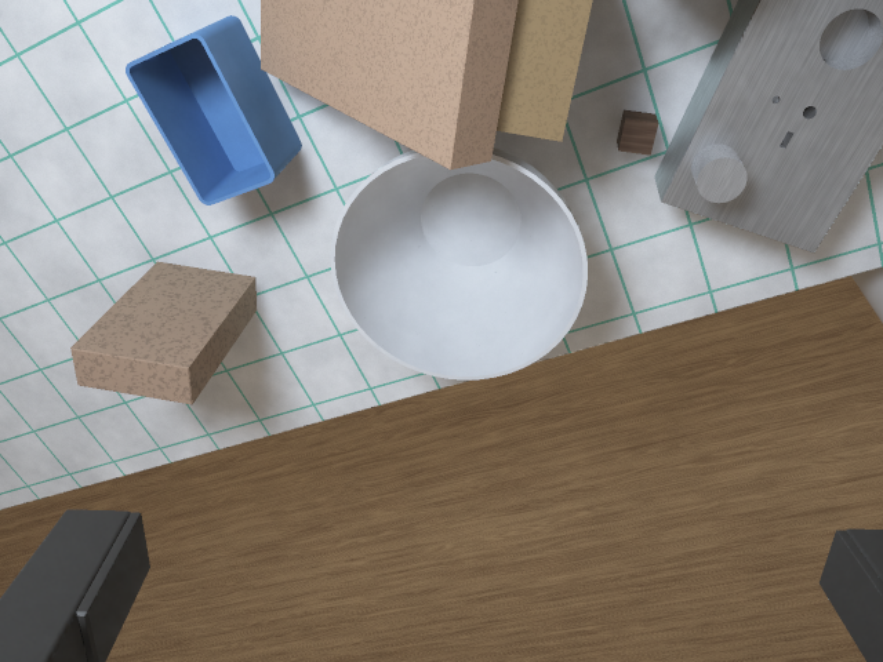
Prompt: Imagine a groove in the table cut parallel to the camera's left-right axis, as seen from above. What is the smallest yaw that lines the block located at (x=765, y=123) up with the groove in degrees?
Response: roughly 74°

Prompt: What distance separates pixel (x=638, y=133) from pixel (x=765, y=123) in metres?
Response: roughly 0.079 m

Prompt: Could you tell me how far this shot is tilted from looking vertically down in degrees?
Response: roughly 33°

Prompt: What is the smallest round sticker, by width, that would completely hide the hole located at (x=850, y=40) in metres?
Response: roughly 0.034 m

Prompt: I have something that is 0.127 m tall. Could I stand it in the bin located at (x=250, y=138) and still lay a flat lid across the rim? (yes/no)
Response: no

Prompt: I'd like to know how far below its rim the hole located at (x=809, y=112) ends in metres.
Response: roughly 0.016 m

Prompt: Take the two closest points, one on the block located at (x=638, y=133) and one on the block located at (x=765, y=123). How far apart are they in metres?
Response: roughly 0.014 m

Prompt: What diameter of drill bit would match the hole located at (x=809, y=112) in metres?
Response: roughly 0.008 m

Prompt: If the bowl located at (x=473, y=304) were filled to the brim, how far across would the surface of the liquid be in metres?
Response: roughly 0.164 m

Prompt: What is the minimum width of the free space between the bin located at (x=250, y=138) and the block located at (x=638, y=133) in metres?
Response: roughly 0.229 m

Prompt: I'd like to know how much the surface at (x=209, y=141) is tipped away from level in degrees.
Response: roughly 90°

